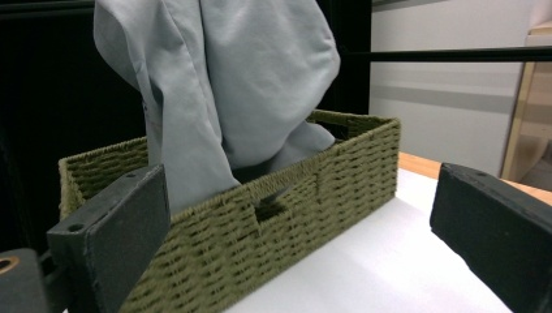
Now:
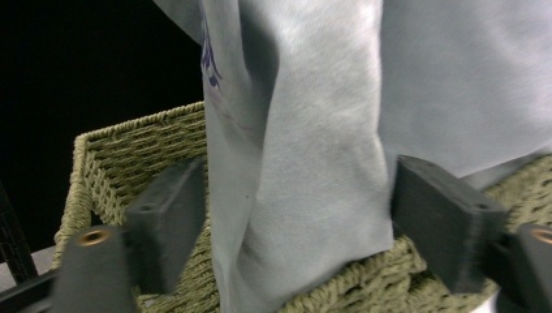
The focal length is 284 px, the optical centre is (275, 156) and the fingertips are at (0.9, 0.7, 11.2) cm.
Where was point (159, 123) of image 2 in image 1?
[121, 150]
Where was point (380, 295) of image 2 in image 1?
[237, 212]
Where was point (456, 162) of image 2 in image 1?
[261, 140]
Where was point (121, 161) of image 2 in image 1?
[91, 178]
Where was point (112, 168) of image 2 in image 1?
[84, 183]
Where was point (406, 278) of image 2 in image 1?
[251, 205]
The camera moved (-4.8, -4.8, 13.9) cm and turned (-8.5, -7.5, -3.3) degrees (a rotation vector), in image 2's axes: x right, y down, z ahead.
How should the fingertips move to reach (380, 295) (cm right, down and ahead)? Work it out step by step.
In image 1: (237, 212)
Lens distortion: small
Without the rotation = (237, 212) rotated by (8.5, 7.5, 3.3) degrees = (273, 168)
Parallax in y = 168 - 295 = -127 px
Pixels from centre = 168 - 156 = 12 px
Depth = (focal length * move down - pixels from centre * move ahead) / parallax = (284 * (-4.8) - 12 * 13.9) / (-127) = (-1363.2 - 166.8) / (-127) = -1530 / (-127) = 12.0 cm
Right of the camera = (x - centre x) * depth / focal length = (380 - 275) * 12.0 / 284 = 4.4 cm
Down from the camera = (y - centre y) * depth / focal length = (295 - 156) * 12.0 / 284 = 5.9 cm
Offset = (right, down, depth) - fingertips = (4.4, 5.9, 12.0) - (0.9, 0.7, 11.2) = (3.5, 5.2, 0.8) cm
Between the fingers? no
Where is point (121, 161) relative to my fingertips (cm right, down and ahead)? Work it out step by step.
In image 1: (91, 178)
Lens distortion: small
Without the rotation = (91, 178) rotated by (8.5, 7.5, 3.3) degrees = (140, 127)
Parallax in y = 127 - 161 = -34 px
Pixels from centre = 127 - 156 = -29 px
Depth = (focal length * move down - pixels from centre * move ahead) / parallax = (284 * (-4.8) - (-29) * 13.9) / (-34) = (-1363.2 - (-403.1)) / (-34) = -960.1 / (-34) = 28.2 cm
Right of the camera = (x - centre x) * depth / focal length = (121 - 275) * 28.2 / 284 = -15.3 cm
Down from the camera = (y - centre y) * depth / focal length = (161 - 156) * 28.2 / 284 = 0.5 cm
Offset = (right, down, depth) - fingertips = (-15.3, 0.5, 28.2) - (0.9, 0.7, 11.2) = (-16.2, -0.2, 17.0) cm
Between the fingers? no
